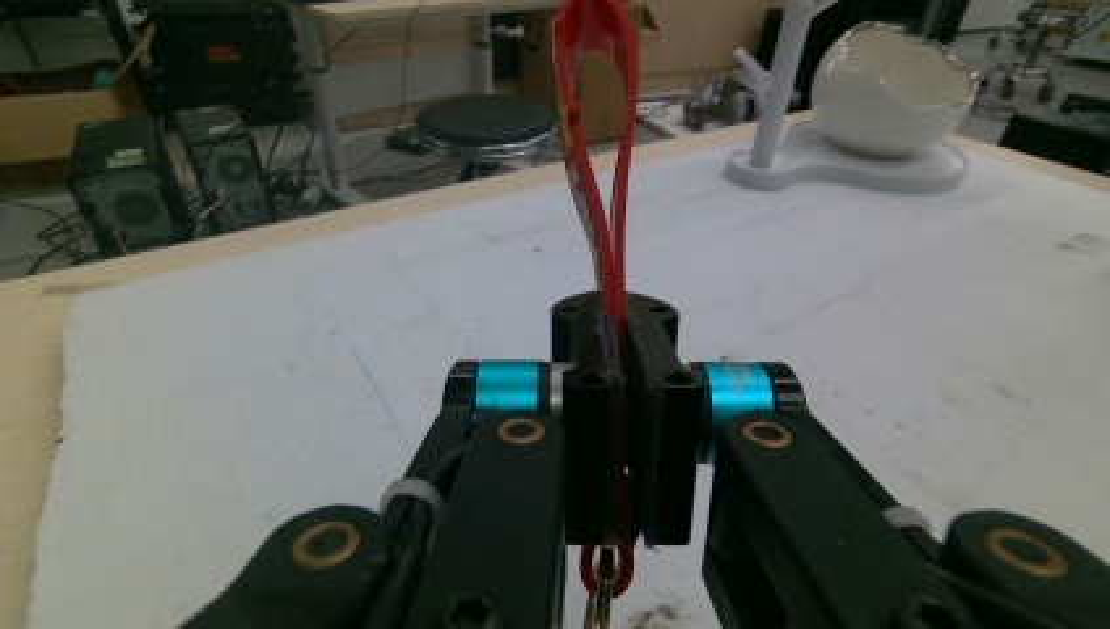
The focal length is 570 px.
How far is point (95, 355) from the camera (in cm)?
29.7
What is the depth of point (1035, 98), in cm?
328.0
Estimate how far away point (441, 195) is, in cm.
50.8
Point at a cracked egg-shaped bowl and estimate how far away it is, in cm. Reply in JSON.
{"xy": [891, 98], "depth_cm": 48.9}
